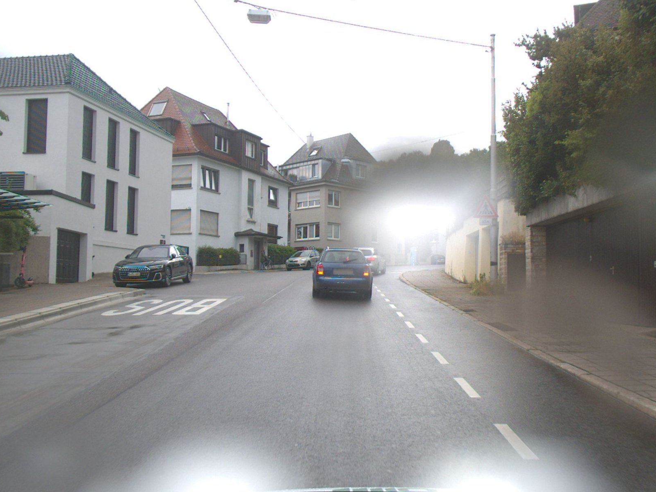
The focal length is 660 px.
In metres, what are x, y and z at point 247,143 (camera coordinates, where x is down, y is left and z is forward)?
(-7.61, 6.28, 51.98)

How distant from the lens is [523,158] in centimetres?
1618

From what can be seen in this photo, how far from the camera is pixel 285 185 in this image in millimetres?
57930

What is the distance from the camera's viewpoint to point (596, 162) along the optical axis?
1241 centimetres

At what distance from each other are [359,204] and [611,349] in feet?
188

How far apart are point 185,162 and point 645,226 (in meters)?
38.3

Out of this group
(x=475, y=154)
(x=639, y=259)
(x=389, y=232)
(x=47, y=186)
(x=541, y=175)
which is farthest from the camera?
(x=389, y=232)

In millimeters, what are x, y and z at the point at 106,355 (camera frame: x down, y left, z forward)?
(1451, 3068, 9308)

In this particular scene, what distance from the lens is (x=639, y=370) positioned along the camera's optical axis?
7828 mm

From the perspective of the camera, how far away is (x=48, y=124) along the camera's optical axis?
95.7ft

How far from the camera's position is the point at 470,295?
20.6 meters

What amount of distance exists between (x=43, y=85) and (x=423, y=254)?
48908 mm

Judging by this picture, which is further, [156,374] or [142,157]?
[142,157]

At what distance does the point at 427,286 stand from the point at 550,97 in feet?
38.8

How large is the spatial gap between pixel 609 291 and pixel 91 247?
70.8ft

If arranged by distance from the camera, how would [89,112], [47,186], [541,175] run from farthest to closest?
[89,112] > [47,186] > [541,175]

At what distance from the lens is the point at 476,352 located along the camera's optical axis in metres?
9.69

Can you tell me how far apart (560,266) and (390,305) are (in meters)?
4.57

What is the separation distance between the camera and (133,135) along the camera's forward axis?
34815 millimetres

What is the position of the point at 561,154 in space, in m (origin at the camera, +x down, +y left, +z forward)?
(-2.03, -5.44, 15.20)

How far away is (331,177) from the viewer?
6599cm

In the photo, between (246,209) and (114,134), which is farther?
(246,209)

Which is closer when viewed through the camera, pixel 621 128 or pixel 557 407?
pixel 557 407
